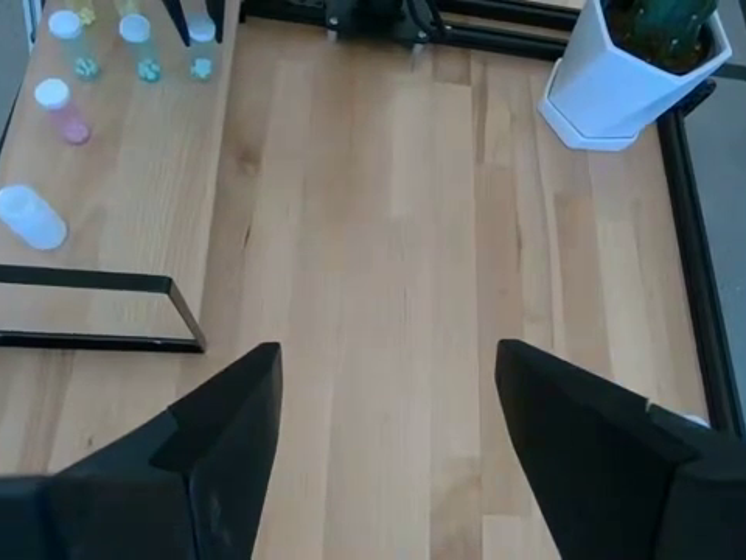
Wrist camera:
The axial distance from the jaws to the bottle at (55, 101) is 34.3 cm.
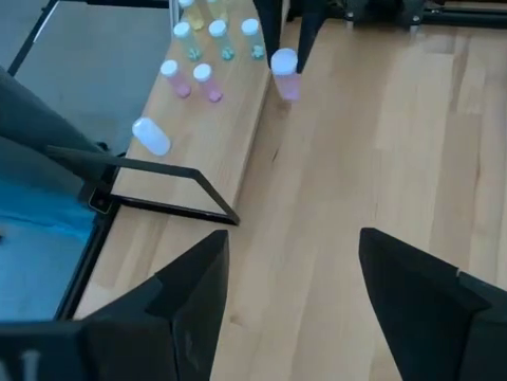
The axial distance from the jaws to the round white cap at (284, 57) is 26.5 cm.
